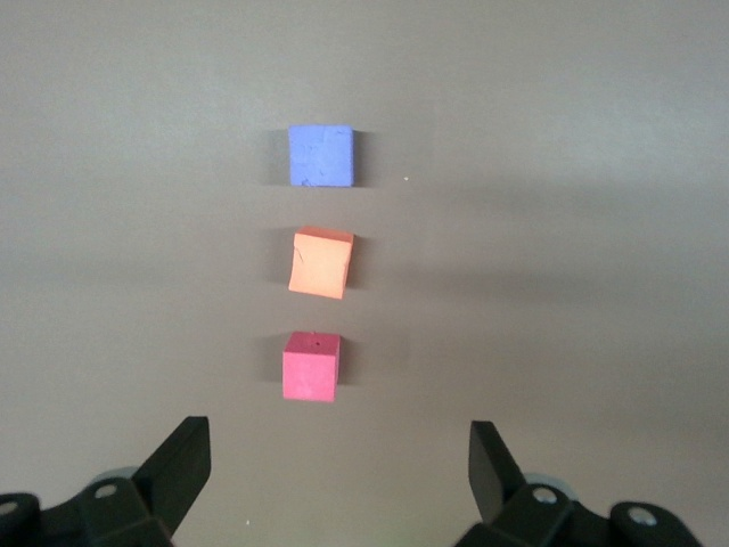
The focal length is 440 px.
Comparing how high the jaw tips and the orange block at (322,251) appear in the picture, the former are lower.
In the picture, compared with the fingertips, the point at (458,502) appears lower.
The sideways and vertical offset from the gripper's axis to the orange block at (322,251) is 4 cm to the left and 6 cm up.
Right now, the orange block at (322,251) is 32 cm from the gripper tips.
